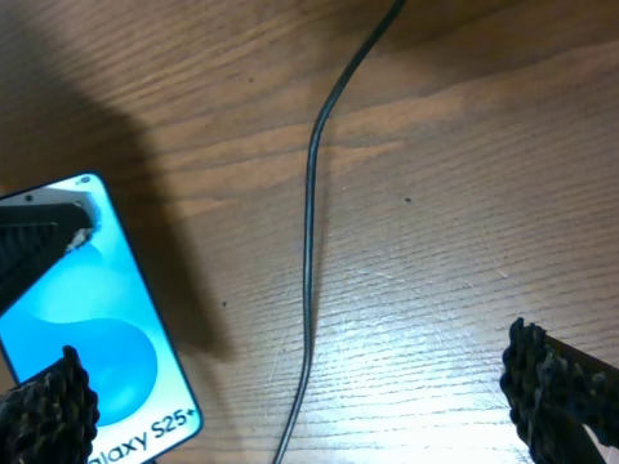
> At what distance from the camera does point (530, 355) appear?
~87 mm
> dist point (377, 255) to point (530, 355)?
~150 mm
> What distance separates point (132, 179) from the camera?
~266 mm
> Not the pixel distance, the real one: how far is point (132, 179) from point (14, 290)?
~104 mm
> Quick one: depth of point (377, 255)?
~237 mm
